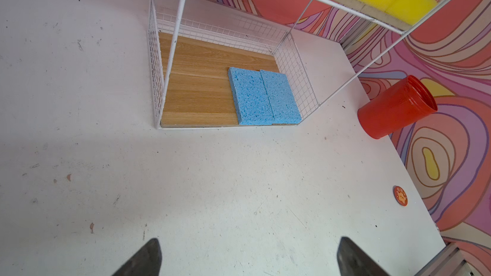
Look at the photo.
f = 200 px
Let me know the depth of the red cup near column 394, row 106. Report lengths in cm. 52.9
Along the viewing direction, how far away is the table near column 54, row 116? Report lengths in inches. 10.3
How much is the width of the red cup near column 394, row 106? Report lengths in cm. 10.8
